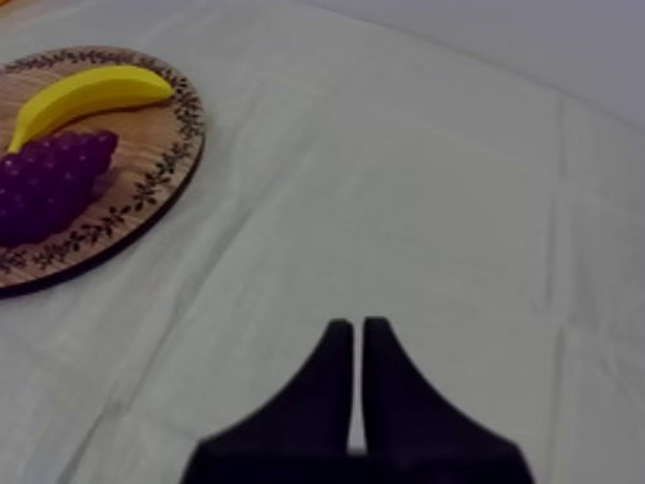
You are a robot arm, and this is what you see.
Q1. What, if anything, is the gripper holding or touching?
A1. The gripper is not holding anything.

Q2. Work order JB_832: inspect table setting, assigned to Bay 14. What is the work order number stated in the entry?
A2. JB_832

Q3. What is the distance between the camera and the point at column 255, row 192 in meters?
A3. ~0.377 m

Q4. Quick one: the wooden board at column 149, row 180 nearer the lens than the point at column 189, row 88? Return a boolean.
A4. true

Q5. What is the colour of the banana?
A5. The banana is yellow.

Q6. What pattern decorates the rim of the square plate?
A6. A dark leafy pattern, but the plate is round.

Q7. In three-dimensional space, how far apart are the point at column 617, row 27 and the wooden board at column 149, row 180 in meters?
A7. ~0.544 m

